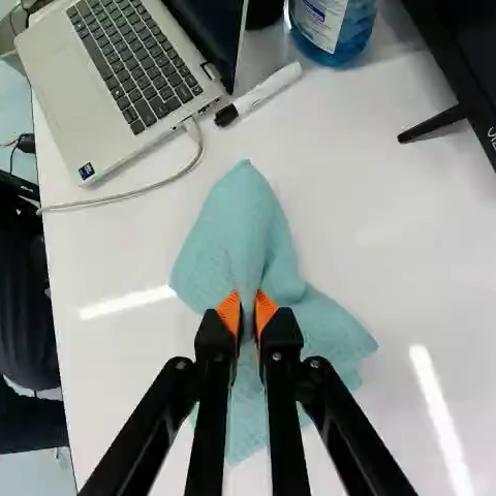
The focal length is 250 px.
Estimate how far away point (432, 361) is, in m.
0.228
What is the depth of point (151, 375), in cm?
25.5
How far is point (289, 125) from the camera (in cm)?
29.0
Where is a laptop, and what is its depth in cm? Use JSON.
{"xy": [119, 69], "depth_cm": 32.1}
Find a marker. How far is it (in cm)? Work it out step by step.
Pixel: (287, 74)
Edges: (215, 123), (300, 66)
Span in pixels = √((300 - 215)² + (123 - 66)²) = 102 px
Physical span ≈ 11.9 cm
Distance from the camera = focal length · physical span / span in pixels = 250 · 11.9 / 102 = 29.2 cm
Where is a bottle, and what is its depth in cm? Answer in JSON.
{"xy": [331, 30], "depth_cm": 25.5}
